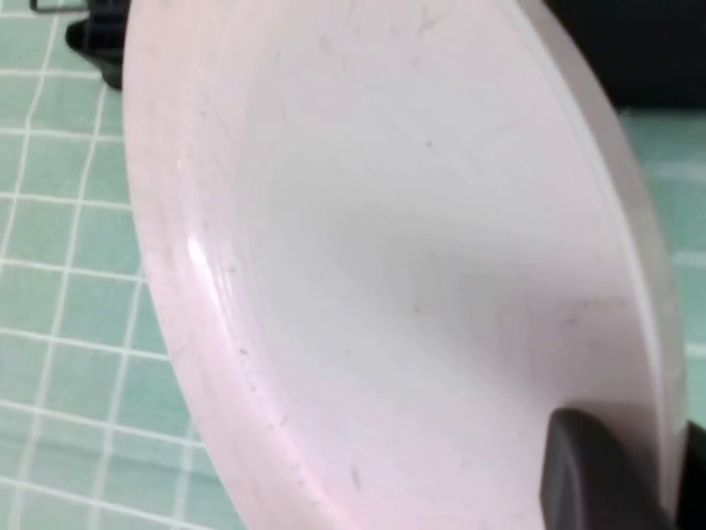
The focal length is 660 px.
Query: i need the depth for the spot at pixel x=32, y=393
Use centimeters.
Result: 39.3
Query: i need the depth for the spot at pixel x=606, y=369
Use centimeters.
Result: 10.8
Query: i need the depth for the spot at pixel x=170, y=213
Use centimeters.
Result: 21.6
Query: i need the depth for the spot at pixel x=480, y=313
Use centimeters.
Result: 13.2
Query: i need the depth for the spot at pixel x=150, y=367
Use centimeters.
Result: 37.3
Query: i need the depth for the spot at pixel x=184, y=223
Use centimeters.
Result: 21.5
